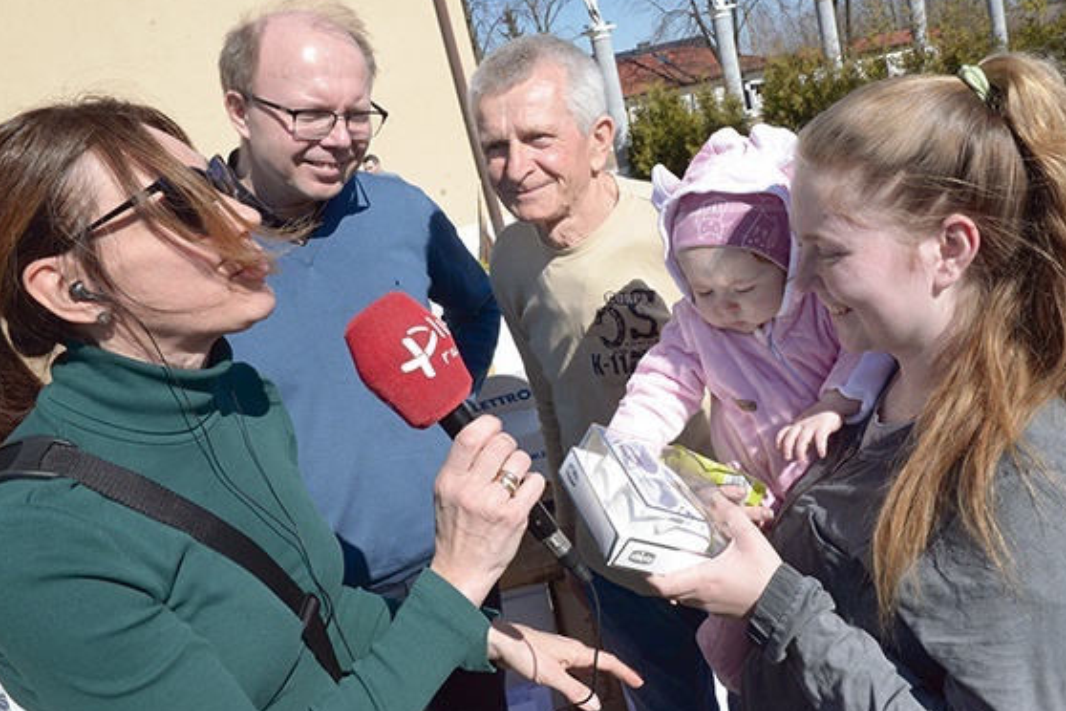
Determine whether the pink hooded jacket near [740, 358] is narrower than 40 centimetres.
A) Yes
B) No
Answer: A) Yes
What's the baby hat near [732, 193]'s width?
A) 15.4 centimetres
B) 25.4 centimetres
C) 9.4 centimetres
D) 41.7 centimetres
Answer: A) 15.4 centimetres
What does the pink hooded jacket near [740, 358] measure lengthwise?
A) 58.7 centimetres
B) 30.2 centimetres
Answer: A) 58.7 centimetres
